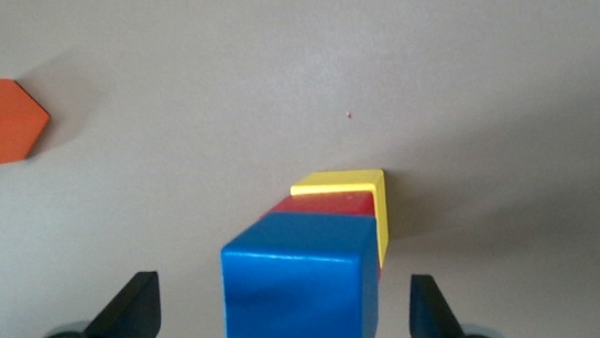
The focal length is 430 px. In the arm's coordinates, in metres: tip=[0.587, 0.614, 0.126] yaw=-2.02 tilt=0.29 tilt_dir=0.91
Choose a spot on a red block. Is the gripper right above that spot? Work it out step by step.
Red block: pixel (326, 205)
Going straight down, the gripper lands at: (289, 285)
Gap right in the picture ≈ 0.000 m
Gap up in the picture ≈ 0.019 m
Picture right, in the arm's axes = (cos(yaw), sin(yaw)) = (cos(-2.02), sin(-2.02)) = (-0.434, -0.901)
Picture up, in the arm's axes = (-sin(yaw), cos(yaw)) = (0.901, -0.434)
Move = gap right × picture right + gap up × picture up = 0.000 × (-0.434, -0.901) + 0.019 × (0.901, -0.434) = (0.017, -0.008) m
Goal = tip + move = (0.587, 0.614) + (0.017, -0.008) = (0.604, 0.606) m
Distance to move = √(0.017² + (-0.008)²) = 0.019 m
Lined up (within 0.02 m)? 0.019 < 0.02, so yes
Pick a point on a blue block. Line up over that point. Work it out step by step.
Blue block: pixel (302, 311)
Going straight down, the gripper lands at: (289, 285)
Gap right in the picture ≈ 0.009 m
Gap up in the picture ≈ -0.002 m
Picture right, in the arm's axes = (cos(yaw), sin(yaw)) = (cos(-2.02), sin(-2.02)) = (-0.434, -0.901)
Picture up, in the arm's axes = (-sin(yaw), cos(yaw)) = (0.901, -0.434)
Move = gap right × picture right + gap up × picture up = 0.009 × (-0.434, -0.901) + (-0.002) × (0.901, -0.434) = (-0.006, -0.007) m
Goal = tip + move = (0.587, 0.614) + (-0.006, -0.007) = (0.581, 0.607) m
Distance to move = √((-0.006)² + (-0.007)²) = 0.009 m
Lined up before the move (within 0.02 m)? 0.009 < 0.02, so yes
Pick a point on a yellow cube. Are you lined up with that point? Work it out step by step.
Yellow cube: pixel (342, 184)
Going straight down, the gripper lands at: (289, 285)
Gap right in the picture ≈ 0.001 m
Gap up in the picture ≈ 0.024 m
Picture right, in the arm's axes = (cos(yaw), sin(yaw)) = (cos(-2.02), sin(-2.02)) = (-0.434, -0.901)
Picture up, in the arm's axes = (-sin(yaw), cos(yaw)) = (0.901, -0.434)
Move = gap right × picture right + gap up × picture up = 0.001 × (-0.434, -0.901) + 0.024 × (0.901, -0.434) = (0.021, -0.011) m
Goal = tip + move = (0.587, 0.614) + (0.021, -0.011) = (0.608, 0.603) m
Distance to move = √(0.021² + (-0.011)²) = 0.024 m
Lined up (within 0.02 m)? 0.024 ≥ 0.02, so no
